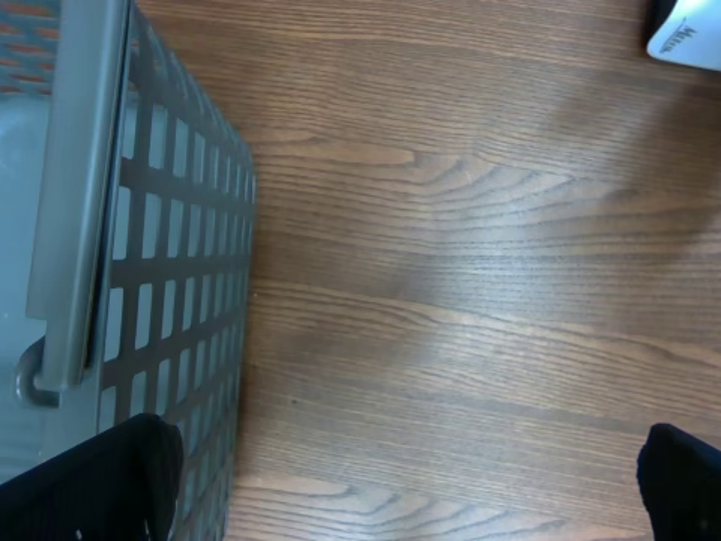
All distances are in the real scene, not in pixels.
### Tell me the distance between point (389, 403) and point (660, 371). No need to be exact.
229 millimetres

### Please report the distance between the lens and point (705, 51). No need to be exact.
349 millimetres

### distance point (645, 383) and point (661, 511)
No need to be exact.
359 millimetres

